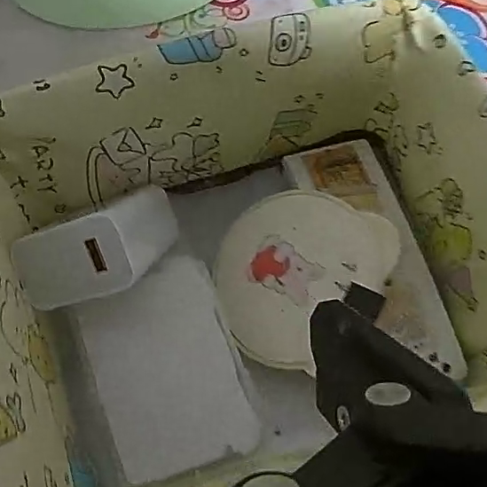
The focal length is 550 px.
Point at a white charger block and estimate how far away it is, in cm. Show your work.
Pixel: (93, 256)
Edge pixels: (83, 215), (115, 293)
Size in the image = √((115 - 83)² + (293 - 215)²) = 84 px
Actual size ≈ 2.9 cm
Depth = focal length · actual size / size in the image = 550 · 2.9 / 84 = 19.0 cm
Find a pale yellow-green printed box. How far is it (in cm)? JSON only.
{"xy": [25, 160], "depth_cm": 20.6}
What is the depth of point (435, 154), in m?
0.208
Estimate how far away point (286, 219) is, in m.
0.225
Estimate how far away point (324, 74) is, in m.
0.210
